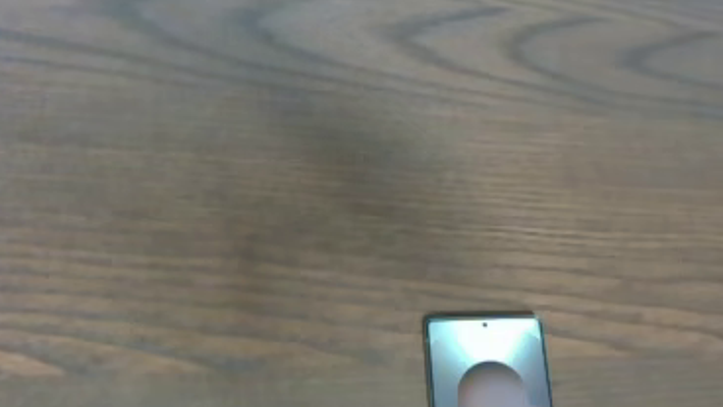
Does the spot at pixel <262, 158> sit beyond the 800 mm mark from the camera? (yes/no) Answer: No.
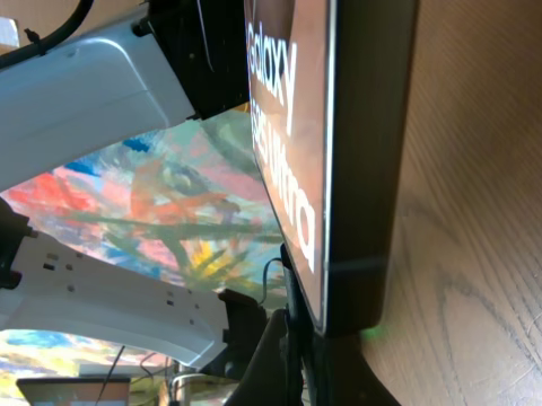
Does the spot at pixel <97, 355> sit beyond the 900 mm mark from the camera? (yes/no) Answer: Yes.
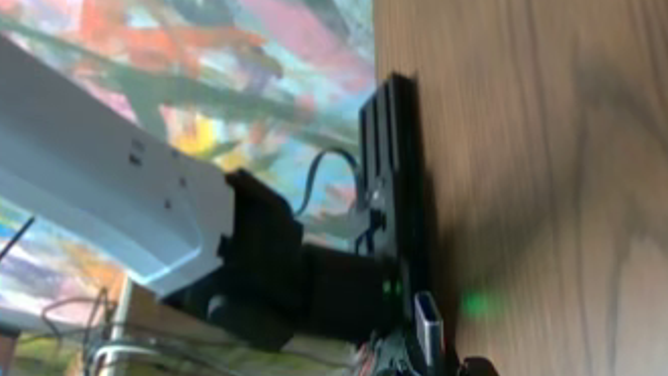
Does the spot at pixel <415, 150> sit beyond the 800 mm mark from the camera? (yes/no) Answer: No.
